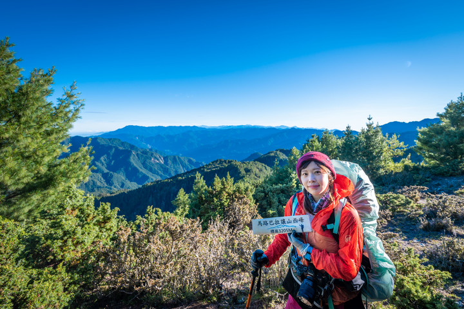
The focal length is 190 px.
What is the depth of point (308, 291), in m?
1.69
